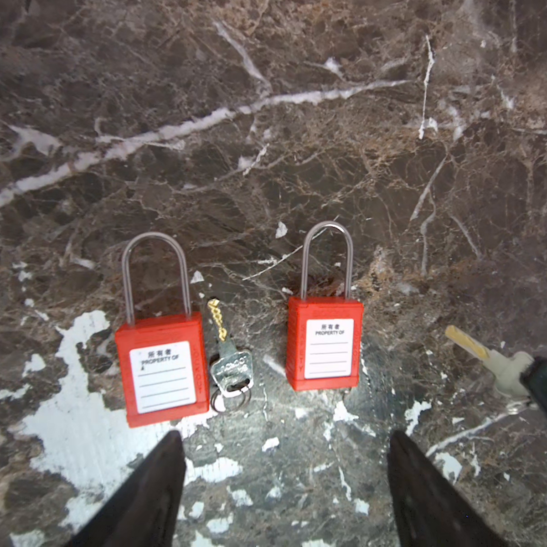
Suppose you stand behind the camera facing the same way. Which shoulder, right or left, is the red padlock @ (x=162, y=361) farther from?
right
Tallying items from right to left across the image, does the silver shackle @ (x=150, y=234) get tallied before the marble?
no
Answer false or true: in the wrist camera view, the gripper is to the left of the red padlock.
false
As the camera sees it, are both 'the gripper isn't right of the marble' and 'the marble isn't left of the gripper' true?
yes
